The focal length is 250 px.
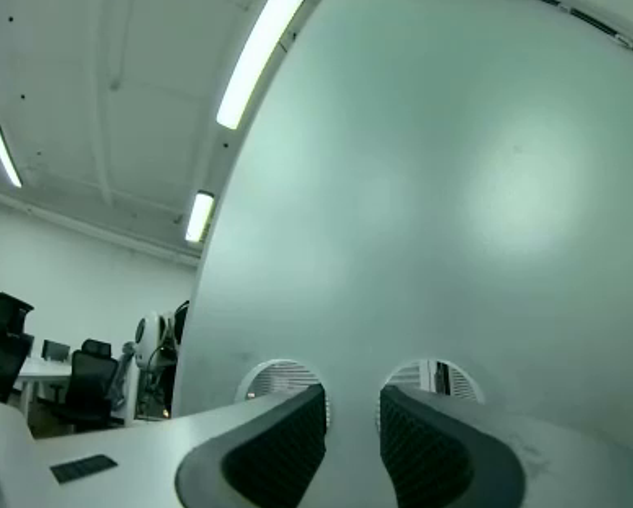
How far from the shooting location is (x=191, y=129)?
2.779 m

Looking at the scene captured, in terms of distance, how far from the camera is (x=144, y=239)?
4.059m

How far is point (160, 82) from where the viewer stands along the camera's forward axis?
7.219ft

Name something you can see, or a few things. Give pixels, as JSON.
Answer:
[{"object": "flat metal door handle", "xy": [349, 495]}]

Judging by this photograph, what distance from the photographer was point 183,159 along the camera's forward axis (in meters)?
3.170

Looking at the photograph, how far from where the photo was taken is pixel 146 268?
4031mm

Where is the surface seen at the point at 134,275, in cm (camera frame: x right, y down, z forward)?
(-320.4, 34.2, 389.5)

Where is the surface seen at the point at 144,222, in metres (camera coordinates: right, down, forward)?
(-3.136, -0.576, 4.095)

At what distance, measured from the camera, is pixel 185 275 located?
430.6 cm

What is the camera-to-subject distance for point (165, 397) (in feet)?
5.028

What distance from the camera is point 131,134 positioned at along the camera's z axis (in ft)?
8.946
